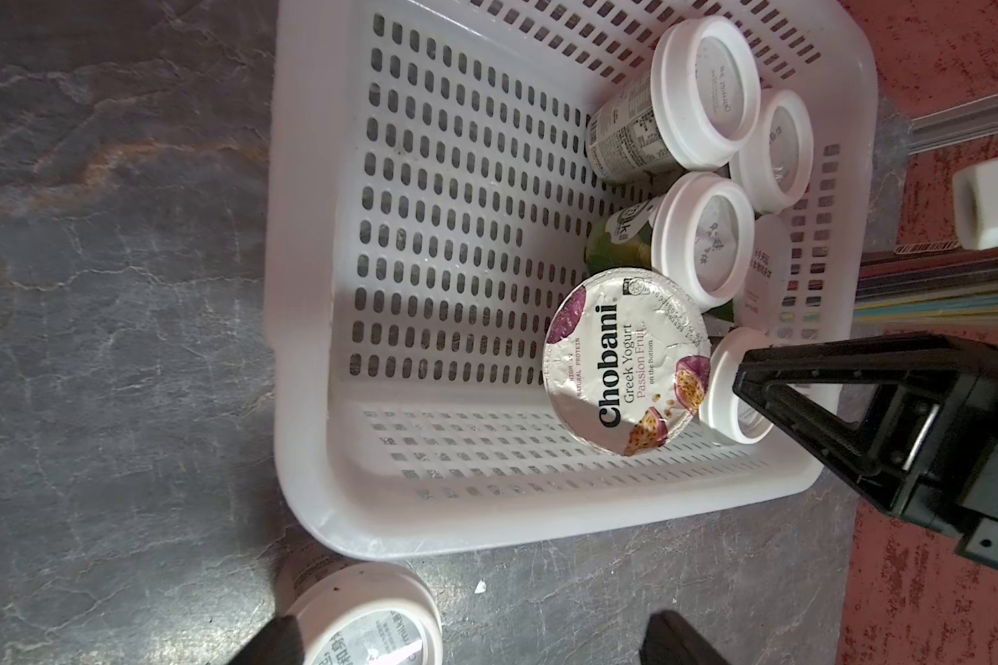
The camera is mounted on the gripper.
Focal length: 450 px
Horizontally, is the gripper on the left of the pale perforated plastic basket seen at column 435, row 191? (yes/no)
no
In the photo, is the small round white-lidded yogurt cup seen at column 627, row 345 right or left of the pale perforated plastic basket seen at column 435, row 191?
right
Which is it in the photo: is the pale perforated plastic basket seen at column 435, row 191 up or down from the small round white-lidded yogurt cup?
up
